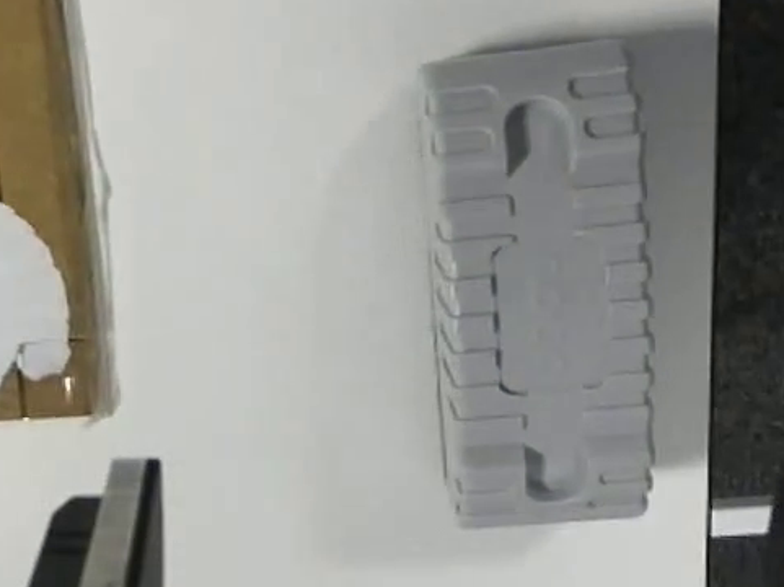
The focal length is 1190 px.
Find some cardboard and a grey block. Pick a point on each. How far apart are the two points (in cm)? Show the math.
Cardboard: pixel (2, 25), depth: about 36.1 cm
Grey block: pixel (551, 297), depth: about 31.9 cm
Difference in the image plane: about 17.8 cm
Depth difference = 36.1 - 31.9 = 4.2 cm
Straight-line distance = sqrt(difference in the image plane^2 + depth difference^2) = sqrt(17.8^2 + 4.2^2) = 18.3 cm
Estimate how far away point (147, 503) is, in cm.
14.8
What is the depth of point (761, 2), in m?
1.129
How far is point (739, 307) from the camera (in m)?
1.210
